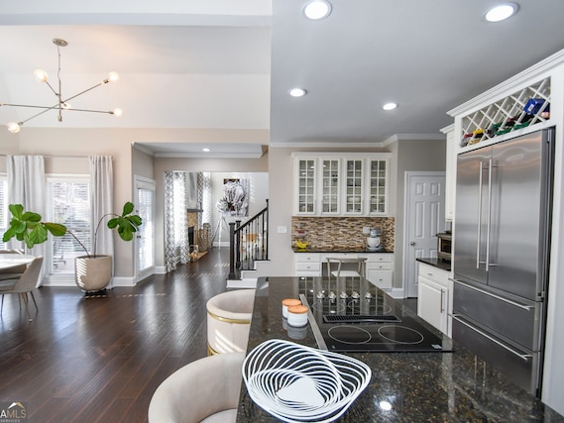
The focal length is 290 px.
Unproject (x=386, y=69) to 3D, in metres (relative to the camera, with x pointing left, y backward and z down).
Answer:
(-0.86, -2.42, -1.17)

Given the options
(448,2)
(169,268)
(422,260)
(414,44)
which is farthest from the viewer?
(169,268)

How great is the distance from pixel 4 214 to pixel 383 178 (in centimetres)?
667

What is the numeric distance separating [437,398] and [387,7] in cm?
189

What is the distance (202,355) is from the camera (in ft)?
9.63

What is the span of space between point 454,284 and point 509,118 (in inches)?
56.3

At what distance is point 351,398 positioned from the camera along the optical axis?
844 mm

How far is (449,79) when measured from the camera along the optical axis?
8.50 ft

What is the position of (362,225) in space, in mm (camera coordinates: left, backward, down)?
(-1455, -5335, 254)

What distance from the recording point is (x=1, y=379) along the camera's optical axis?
251 cm

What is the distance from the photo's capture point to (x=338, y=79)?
2617 millimetres

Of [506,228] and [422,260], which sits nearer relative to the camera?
[506,228]

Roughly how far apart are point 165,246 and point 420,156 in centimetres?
552

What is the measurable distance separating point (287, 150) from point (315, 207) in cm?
115

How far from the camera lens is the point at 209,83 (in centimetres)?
449

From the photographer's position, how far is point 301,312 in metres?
1.44

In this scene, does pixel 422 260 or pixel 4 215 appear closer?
pixel 422 260

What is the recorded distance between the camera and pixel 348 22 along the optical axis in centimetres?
179

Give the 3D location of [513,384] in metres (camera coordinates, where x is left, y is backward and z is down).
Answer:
(-0.78, -0.99, 0.58)

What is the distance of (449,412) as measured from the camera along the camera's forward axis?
2.79ft

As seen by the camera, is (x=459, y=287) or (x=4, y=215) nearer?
(x=459, y=287)

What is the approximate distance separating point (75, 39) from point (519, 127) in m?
4.45

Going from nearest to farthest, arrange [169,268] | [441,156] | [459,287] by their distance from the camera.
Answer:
[459,287], [441,156], [169,268]
